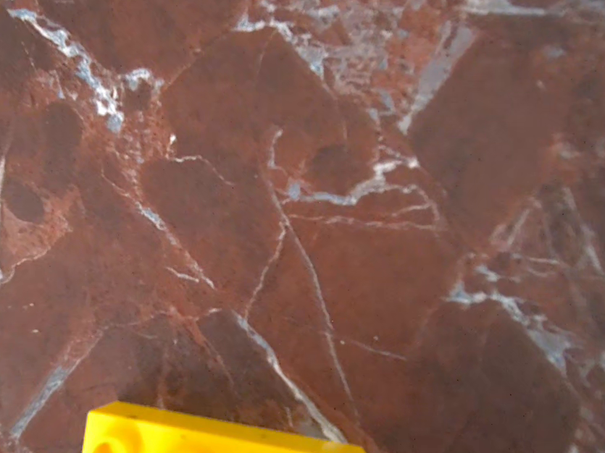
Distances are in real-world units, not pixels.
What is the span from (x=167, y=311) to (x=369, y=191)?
6.1 centimetres

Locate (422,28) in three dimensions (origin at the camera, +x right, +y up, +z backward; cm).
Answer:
(3.0, 4.9, -14.4)

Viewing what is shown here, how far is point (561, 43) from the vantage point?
14.4 centimetres

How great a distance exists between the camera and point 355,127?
0.454 feet

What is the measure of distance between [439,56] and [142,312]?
0.102 metres

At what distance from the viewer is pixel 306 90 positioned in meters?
0.140

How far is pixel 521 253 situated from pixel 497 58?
48mm

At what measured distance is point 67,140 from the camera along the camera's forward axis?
136mm

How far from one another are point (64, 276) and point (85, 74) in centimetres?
5.7

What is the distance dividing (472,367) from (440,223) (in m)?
0.033

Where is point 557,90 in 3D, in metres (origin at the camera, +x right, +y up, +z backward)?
(0.061, 0.031, -0.141)

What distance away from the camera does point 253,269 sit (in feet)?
0.427

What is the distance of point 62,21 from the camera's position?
14.3 centimetres

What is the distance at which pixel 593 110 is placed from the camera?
0.140 m

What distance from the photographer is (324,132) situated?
0.138 metres

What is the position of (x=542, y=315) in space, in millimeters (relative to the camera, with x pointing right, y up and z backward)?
(54, -20, -130)

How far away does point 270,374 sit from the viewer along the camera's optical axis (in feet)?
0.411

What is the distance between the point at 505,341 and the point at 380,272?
3.2 cm
